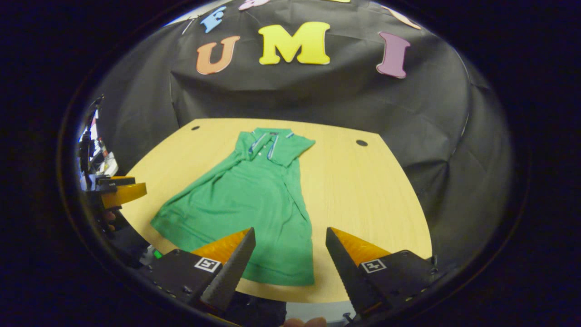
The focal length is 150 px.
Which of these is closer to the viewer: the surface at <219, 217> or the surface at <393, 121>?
Between the surface at <393, 121> and the surface at <219, 217>, the nearer to the camera turns out to be the surface at <219, 217>.
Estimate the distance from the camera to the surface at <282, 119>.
The depth of the surface at <282, 119> is 75.2cm.
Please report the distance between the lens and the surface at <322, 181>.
In camera coordinates, the surface at <322, 181> has a depth of 38.9cm.
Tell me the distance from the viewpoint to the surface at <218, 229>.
The surface at <218, 229> sits 25.0cm from the camera.
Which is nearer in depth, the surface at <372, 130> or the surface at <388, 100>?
Checking the surface at <372, 130> against the surface at <388, 100>, the one with less depth is the surface at <388, 100>.
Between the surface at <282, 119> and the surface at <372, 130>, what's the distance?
The distance from the surface at <282, 119> to the surface at <372, 130> is 48.8cm.
